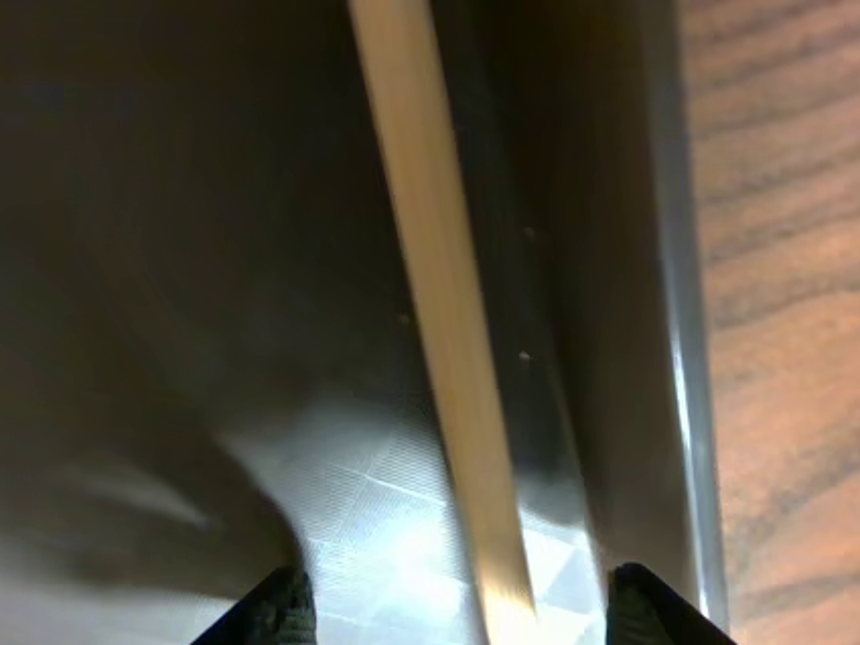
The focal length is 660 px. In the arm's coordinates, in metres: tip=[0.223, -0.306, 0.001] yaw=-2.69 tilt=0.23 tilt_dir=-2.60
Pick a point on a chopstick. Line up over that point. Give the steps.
Chopstick: at (439, 347)
Spot straight below the gripper: (441, 562)
Error right in the image ≈ -0.001 m
Error up in the image ≈ 0.037 m
Image right, in the arm's axes = (cos(yaw), sin(yaw)) = (cos(-2.69), sin(-2.69)) = (-0.900, -0.436)
Image up, in the arm's axes = (-sin(yaw), cos(yaw)) = (0.436, -0.900)
Move = error right × image right + error up × image up = -0.001 × (-0.900, -0.436) + 0.037 × (0.436, -0.900) = (0.017, -0.033) m
Goal = tip + move = (0.223, -0.306) + (0.017, -0.033) = (0.240, -0.339) m
Length of the move = √(0.017² + (-0.033)²) = 0.037 m
Lined up before moving (within 0.02 m)? 0.037 ≥ 0.02, so no
